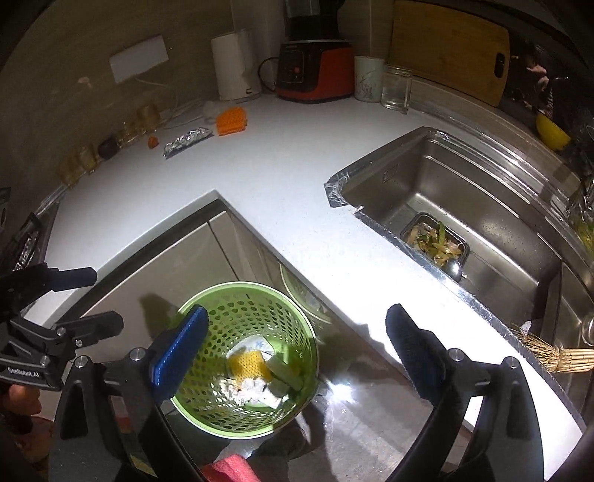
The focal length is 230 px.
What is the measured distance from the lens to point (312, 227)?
0.251 m

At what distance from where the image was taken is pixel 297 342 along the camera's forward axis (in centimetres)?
43.6

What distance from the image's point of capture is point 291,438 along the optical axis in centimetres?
68.3

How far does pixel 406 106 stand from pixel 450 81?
0.228 m

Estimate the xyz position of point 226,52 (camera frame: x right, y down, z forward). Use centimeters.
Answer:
(-21.0, -57.5, 48.5)

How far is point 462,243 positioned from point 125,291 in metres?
0.711

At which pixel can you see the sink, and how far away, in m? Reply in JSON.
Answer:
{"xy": [464, 207], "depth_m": 0.450}

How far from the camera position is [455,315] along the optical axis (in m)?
0.170

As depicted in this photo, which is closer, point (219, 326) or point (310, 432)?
point (219, 326)

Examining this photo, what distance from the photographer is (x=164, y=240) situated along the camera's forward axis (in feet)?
1.008

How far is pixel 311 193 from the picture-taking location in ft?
0.945

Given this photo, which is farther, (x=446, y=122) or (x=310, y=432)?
(x=310, y=432)

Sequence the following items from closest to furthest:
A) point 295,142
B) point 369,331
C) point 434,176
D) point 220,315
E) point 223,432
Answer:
point 369,331 < point 223,432 < point 295,142 < point 220,315 < point 434,176

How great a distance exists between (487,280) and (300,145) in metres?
0.503

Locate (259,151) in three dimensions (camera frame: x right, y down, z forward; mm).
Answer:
(-64, -160, 373)

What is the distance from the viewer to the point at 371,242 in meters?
0.231

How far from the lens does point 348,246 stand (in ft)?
0.756

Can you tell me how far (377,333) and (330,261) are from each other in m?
0.083
